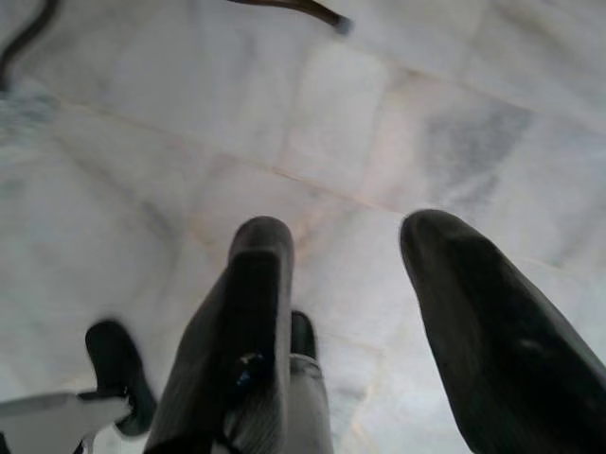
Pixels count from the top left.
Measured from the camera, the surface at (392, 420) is 624 mm away.
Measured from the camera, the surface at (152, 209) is 664 mm away.
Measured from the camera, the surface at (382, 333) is 636 mm away.
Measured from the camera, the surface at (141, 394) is 614 mm away.
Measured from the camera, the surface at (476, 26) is 696 mm away.
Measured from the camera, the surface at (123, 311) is 647 mm away.
